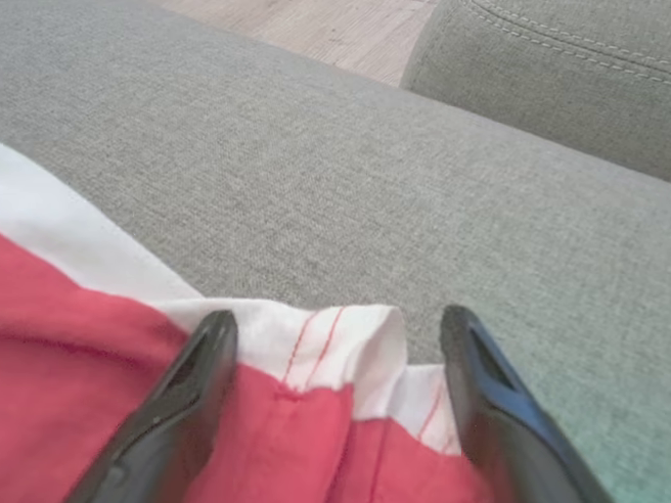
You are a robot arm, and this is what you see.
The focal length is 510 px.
What distance separates the spot at pixel column 27, row 129 from the camera (centimeters)? Number only.
Answer: 18.0
What distance separates the spot at pixel column 456, row 5 from the camera (centimeters)? Number only.
Answer: 32.5
What distance separates the spot at pixel column 338, row 211 from the camera (centimeters)? Number only.
Answer: 14.8
What distance separates the spot at pixel column 1, row 111 from the camera (centimeters)? Number only.
Answer: 18.8
